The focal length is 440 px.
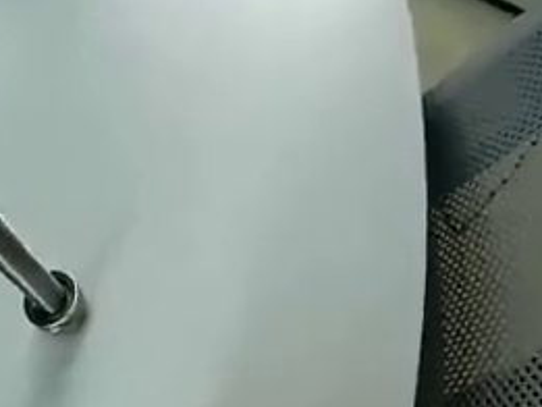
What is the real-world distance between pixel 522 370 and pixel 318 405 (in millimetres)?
75

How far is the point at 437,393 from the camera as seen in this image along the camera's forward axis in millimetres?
150

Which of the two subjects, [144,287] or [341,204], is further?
[341,204]

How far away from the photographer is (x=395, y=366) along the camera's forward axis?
135mm

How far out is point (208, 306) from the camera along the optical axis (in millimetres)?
141

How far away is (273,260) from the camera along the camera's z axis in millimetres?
153

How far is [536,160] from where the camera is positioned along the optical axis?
0.507 feet

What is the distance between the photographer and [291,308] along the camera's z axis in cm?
14.4

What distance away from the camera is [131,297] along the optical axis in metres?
0.140

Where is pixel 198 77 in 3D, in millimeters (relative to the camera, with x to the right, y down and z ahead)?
(-33, -62, 204)

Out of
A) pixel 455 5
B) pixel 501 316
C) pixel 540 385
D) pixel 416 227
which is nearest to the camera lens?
pixel 540 385

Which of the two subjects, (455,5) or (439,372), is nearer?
(439,372)

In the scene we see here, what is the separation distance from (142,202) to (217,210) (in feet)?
0.094

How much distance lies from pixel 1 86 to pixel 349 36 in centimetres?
19.1

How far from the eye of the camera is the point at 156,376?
126 mm

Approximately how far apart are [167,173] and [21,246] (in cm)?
7.9

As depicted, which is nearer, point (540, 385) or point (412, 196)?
point (540, 385)

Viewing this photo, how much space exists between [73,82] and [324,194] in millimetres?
135

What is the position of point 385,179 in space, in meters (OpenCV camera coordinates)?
(0.047, -0.011, 0.179)

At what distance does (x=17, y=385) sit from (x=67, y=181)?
0.273 ft

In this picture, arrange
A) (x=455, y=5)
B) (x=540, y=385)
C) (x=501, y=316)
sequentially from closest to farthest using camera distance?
1. (x=540, y=385)
2. (x=501, y=316)
3. (x=455, y=5)

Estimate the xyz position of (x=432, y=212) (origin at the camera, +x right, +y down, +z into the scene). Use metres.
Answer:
(0.075, 0.001, 0.196)

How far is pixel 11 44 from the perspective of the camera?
22.3cm
